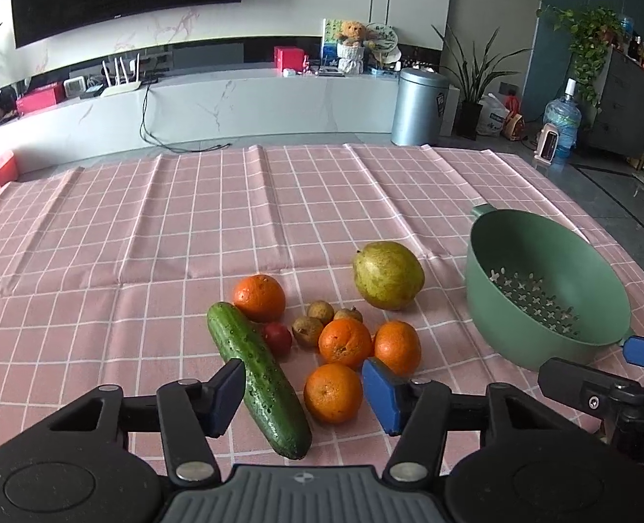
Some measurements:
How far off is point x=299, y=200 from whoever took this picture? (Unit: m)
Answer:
Approx. 0.500 m.
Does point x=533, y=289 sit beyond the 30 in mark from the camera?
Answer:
No.
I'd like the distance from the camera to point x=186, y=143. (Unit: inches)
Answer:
Approx. 64.5 in.
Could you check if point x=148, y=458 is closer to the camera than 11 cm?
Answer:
No.
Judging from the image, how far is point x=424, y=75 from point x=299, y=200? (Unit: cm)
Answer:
Approx. 142.0 cm.
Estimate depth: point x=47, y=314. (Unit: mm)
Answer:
Approx. 305 mm.
